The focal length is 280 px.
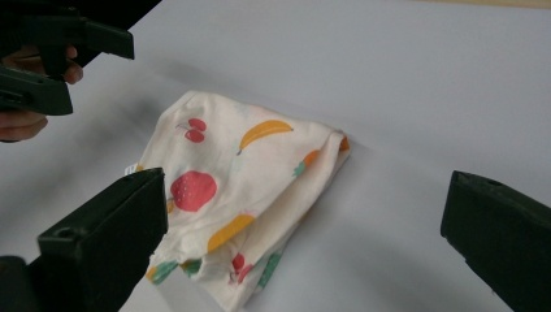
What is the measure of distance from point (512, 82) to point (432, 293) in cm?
14.7

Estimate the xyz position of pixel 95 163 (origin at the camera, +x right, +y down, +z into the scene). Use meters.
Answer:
(-0.192, 0.008, 0.300)

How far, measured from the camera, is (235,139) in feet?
0.741

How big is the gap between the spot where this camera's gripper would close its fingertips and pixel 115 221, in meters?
0.067

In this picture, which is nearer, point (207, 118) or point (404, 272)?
point (404, 272)

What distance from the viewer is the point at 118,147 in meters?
0.301

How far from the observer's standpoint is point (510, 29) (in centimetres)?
20.8

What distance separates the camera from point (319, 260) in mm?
164

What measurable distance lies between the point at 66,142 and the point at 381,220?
14.77 inches

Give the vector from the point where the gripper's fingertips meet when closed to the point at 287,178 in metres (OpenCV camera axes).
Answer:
(0.000, 0.009, 0.078)

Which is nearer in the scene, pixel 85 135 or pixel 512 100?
pixel 512 100

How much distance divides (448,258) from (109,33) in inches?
11.98

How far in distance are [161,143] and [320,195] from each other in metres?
0.135

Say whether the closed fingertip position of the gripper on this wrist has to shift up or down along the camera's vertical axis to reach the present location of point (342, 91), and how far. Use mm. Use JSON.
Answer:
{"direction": "up", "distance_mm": 59}

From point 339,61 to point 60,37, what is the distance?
0.240 m

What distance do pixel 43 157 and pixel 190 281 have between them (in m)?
0.296

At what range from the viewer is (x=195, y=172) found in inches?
8.05

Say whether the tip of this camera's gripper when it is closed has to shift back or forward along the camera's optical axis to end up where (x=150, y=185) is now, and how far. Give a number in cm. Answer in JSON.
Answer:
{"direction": "back", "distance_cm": 3.4}

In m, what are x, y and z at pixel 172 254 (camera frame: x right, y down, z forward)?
(-0.061, 0.058, 0.166)

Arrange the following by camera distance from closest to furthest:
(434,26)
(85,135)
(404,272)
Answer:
(404,272) < (434,26) < (85,135)

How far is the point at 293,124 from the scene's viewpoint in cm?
21.2

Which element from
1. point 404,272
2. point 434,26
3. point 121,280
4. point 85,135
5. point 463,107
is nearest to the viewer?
point 121,280

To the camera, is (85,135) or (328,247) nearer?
(328,247)

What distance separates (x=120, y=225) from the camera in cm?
6.5

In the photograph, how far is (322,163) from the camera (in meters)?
0.189

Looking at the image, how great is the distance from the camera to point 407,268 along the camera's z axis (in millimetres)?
146

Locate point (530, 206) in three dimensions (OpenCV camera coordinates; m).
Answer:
(0.058, 0.011, 0.063)
